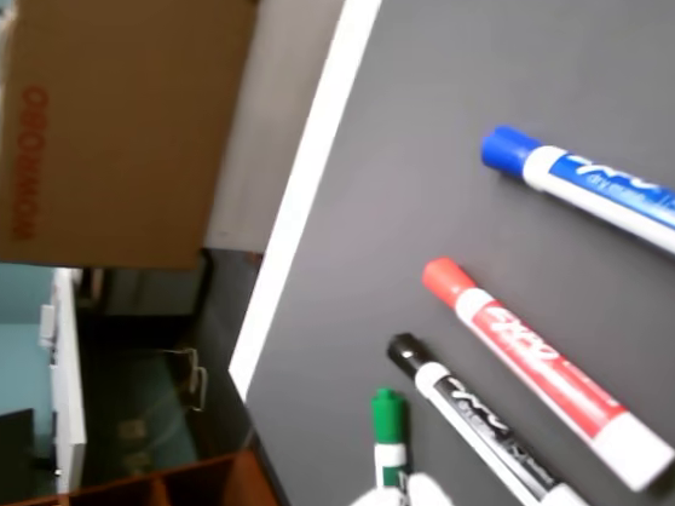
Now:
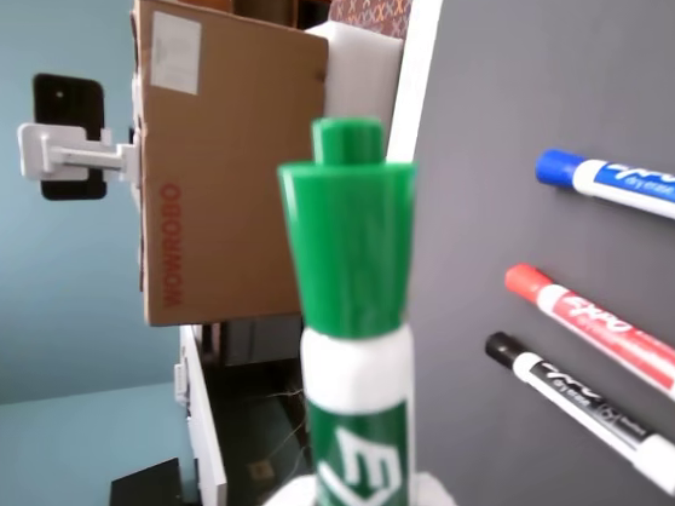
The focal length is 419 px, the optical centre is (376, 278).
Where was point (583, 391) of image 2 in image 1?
[490, 419]
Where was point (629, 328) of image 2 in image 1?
[556, 356]
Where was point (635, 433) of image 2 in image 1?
[541, 481]
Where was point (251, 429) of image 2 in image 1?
[125, 386]
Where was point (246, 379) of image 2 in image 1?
[128, 332]
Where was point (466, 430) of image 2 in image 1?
[350, 436]
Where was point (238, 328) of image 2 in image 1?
[125, 276]
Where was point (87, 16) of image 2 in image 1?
out of view
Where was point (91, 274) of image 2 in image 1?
out of view
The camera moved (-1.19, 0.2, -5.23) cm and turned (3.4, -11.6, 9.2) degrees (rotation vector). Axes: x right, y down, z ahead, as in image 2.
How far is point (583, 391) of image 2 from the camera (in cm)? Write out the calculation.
Same point in image 1: (490, 419)
Lens distortion: small
Without the rotation = (490, 419) rotated by (-3.4, 11.6, -9.2) degrees = (618, 431)
Shift in y = 431 - 391 = 40 px
Pixels from centre = 431 - 278 = 153 px
Depth = (focal length * move down - pixels from centre * move ahead) / shift = (419 * 0.2 - 153 * (-5.23)) / 40 = (83.8 - (-800.19)) / 40 = 883.99 / 40 = 22.1 cm
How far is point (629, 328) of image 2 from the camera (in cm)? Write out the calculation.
Same point in image 1: (556, 356)
Lens distortion: small
Without the rotation = (556, 356) rotated by (-3.4, 11.6, -9.2) degrees = (685, 352)
Shift in x = 685 - 629 = 56 px
Pixels from centre = 685 - 376 = 309 px
Depth = (focal length * move right - pixels from centre * move ahead) / shift = (419 * (-1.19) - 309 * (-5.23)) / 56 = (-498.61 - (-1616.07)) / 56 = 1117.46 / 56 = 20.0 cm
